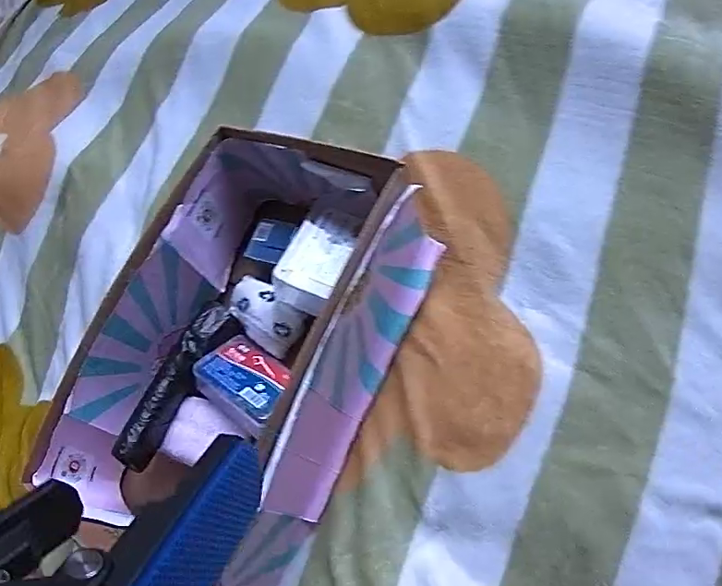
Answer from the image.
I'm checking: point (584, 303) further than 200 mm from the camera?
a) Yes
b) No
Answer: a) Yes
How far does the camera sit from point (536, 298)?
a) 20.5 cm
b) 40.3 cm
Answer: b) 40.3 cm
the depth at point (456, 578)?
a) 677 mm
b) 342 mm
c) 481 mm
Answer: b) 342 mm
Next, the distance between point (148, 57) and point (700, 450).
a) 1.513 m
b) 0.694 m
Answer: b) 0.694 m
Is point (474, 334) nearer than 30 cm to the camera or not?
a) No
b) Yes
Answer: a) No
